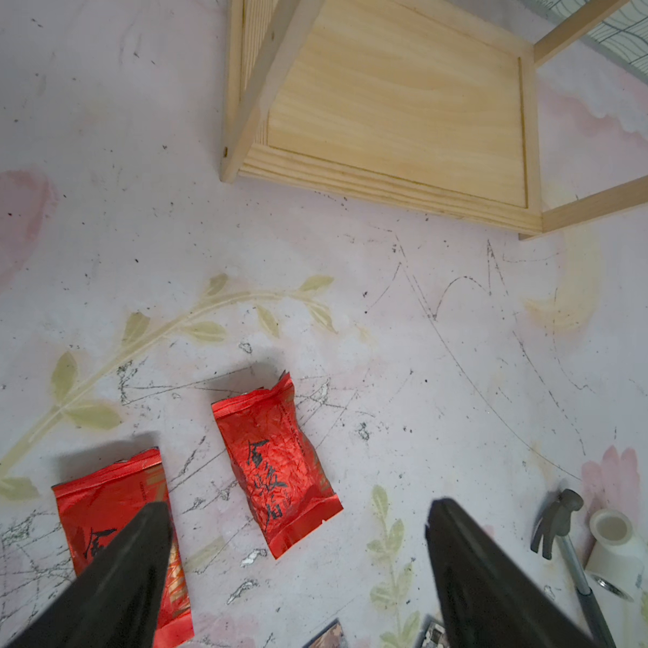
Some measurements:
By how much should the gripper move forward to bring its tips level with the red packet seen at (293,500)? (Unit: millimetres)
Answer:
about 91 mm
Please report the left/right offset of the red packet seen at (293,500) from the gripper. (Unit: millimetres)
Answer:
left: 4 mm
